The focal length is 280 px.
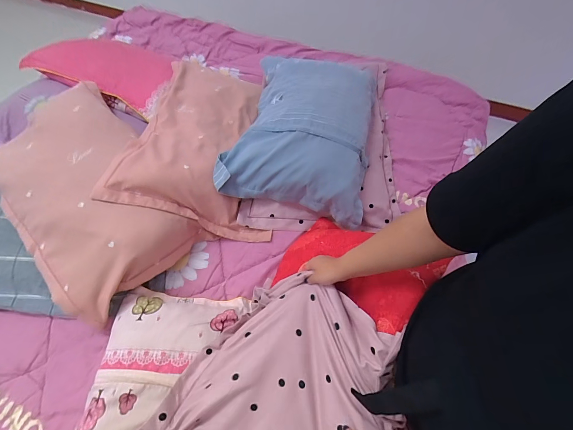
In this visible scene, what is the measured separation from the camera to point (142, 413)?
0.561 m

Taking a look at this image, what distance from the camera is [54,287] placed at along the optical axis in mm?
663

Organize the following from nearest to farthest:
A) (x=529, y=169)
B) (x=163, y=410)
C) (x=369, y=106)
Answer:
(x=529, y=169) → (x=163, y=410) → (x=369, y=106)

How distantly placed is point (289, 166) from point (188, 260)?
39.0 centimetres

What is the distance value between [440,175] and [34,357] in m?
1.248

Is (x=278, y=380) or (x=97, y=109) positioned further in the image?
(x=97, y=109)

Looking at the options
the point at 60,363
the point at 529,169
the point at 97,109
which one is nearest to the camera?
the point at 529,169

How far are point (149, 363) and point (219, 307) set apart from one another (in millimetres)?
192

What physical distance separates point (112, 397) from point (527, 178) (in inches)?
32.25

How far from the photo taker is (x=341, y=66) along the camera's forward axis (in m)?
0.957

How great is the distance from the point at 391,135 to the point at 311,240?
20.23 inches

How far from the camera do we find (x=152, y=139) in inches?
32.39

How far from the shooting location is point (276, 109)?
0.846 m

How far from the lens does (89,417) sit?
559mm

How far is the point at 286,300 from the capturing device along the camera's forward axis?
2.075 ft

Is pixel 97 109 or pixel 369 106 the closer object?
pixel 97 109

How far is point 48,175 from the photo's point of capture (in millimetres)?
700

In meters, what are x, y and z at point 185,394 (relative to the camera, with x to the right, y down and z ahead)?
(-0.204, 0.362, 0.568)

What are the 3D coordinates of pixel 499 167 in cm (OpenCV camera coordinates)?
(30.2, -6.7, 39.9)

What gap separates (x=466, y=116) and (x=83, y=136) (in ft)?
3.975

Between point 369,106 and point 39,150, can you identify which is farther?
point 369,106

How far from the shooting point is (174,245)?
0.751m

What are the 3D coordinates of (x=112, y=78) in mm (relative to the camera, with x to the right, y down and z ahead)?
(-637, -501, 1031)
